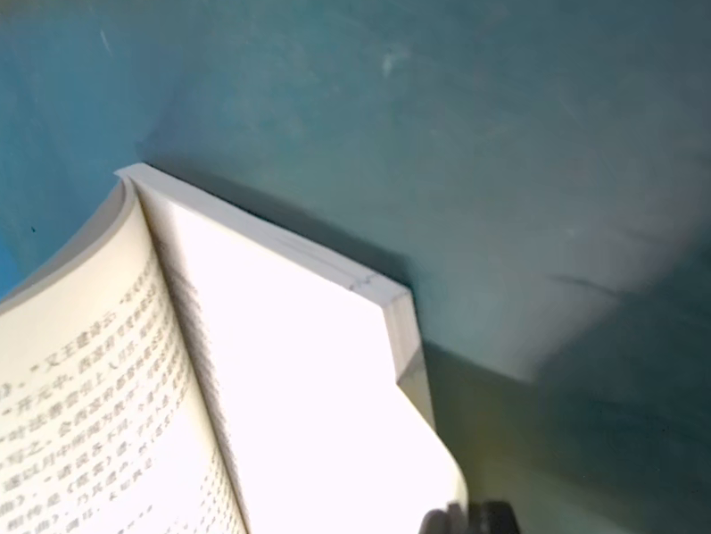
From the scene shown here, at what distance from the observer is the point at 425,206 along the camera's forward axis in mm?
95

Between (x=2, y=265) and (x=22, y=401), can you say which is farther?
(x=2, y=265)

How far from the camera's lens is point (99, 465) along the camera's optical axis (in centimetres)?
16.7

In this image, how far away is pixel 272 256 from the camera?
0.13 m

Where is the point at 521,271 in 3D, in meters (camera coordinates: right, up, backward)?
(0.024, 0.000, -0.084)

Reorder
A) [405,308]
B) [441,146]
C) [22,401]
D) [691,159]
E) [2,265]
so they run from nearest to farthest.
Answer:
[691,159], [441,146], [405,308], [22,401], [2,265]

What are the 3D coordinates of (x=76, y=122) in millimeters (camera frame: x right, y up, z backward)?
(-104, 52, -244)

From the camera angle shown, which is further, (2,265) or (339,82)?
(2,265)

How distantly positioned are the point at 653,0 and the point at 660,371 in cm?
4.2

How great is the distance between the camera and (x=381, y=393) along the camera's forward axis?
11.7 cm

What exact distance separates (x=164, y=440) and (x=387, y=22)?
0.14 meters

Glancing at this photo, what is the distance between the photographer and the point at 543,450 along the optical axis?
96 mm

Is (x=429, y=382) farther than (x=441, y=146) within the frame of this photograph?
Yes

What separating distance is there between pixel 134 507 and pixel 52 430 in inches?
1.34

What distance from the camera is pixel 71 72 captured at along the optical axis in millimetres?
222

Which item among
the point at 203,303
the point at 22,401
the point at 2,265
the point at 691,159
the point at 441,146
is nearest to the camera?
the point at 691,159

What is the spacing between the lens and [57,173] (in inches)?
12.04

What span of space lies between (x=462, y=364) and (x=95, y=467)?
108 millimetres

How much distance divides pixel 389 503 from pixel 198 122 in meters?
0.09

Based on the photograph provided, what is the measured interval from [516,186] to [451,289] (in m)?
0.02

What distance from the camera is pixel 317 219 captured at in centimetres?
12.4

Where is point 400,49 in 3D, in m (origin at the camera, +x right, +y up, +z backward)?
(0.007, 0.030, -0.086)

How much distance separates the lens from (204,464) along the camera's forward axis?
200 mm
